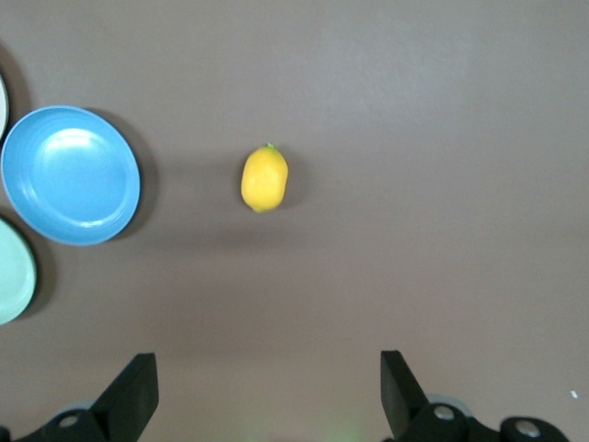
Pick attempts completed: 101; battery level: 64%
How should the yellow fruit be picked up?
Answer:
Close the fingers gently around its sides so it isn't squashed or sent rolling.
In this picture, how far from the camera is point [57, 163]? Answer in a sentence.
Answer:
Measured from the camera, point [57, 163] is 554 mm away.
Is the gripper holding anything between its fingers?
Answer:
No, it's empty.
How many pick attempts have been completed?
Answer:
101 pick attempts have been completed.
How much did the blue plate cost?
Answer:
Can't tell from the photo.
